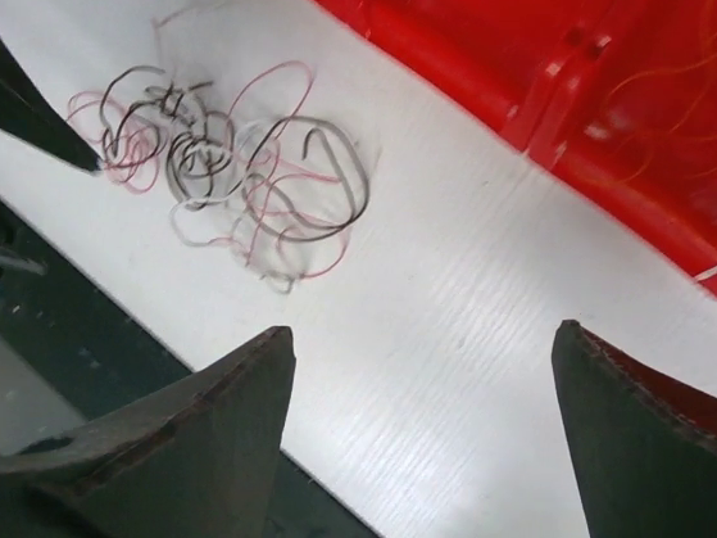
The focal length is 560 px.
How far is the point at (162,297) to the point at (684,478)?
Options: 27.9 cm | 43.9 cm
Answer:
43.9 cm
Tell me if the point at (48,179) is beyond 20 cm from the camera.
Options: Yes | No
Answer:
Yes
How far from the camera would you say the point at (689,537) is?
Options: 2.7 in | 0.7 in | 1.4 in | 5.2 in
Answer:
2.7 in
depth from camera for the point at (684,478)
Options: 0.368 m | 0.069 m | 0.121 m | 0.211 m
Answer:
0.069 m
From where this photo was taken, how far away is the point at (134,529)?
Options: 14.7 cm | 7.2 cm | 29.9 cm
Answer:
7.2 cm
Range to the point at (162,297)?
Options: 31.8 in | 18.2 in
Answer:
18.2 in
